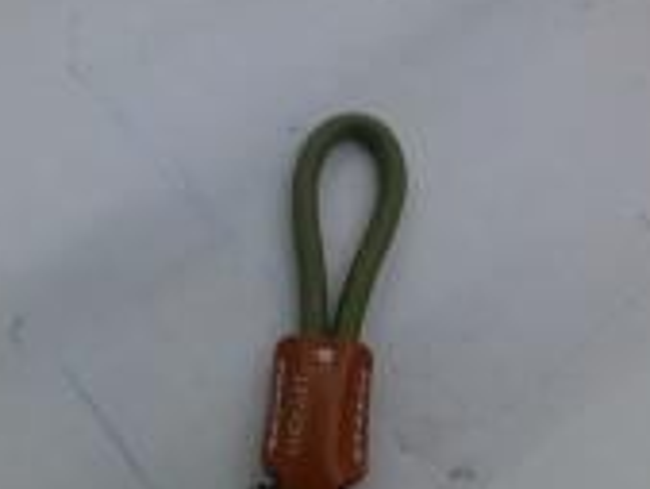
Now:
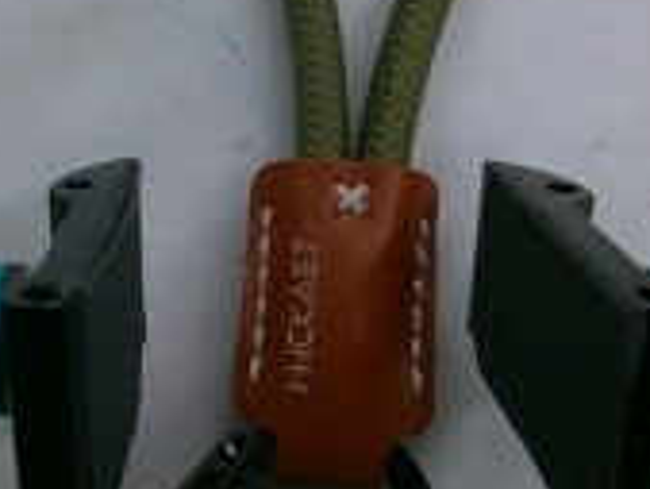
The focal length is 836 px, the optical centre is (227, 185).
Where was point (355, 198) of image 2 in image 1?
[326, 355]
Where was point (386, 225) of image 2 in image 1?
[343, 371]
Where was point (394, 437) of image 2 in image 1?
[342, 482]
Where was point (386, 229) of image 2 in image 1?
[343, 373]
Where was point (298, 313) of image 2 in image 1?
[295, 413]
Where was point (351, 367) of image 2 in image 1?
[322, 443]
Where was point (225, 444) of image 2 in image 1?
out of view
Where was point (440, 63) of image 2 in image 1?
[381, 289]
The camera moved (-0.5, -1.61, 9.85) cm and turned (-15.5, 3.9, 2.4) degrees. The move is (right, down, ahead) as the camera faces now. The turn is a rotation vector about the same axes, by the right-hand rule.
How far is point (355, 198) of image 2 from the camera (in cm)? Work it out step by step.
Match in image 1: (326, 355)
Lens distortion: small
Without the rotation = (326, 355) rotated by (15.5, -3.9, -2.4) degrees = (269, 123)
Shift in x = 269 - 355 = -86 px
Pixels from centre = 269 - 227 = 42 px
Depth = (focal length · move right - pixels from centre · move ahead) / shift = (836 · (-0.5) - 42 · 9.85) / (-86) = (-418 - 413.7) / (-86) = -831.7 / (-86) = 9.7 cm
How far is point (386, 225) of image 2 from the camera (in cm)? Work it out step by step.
Match in image 1: (343, 371)
Lens distortion: small
Without the rotation = (343, 371) rotated by (15.5, -3.9, -2.4) degrees = (286, 138)
Shift in x = 286 - 386 = -100 px
Pixels from centre = 286 - 227 = 59 px
Depth = (focal length · move right - pixels from centre · move ahead) / shift = (836 · (-0.5) - 59 · 9.85) / (-100) = (-418 - 581.15) / (-100) = -999.15 / (-100) = 10.0 cm
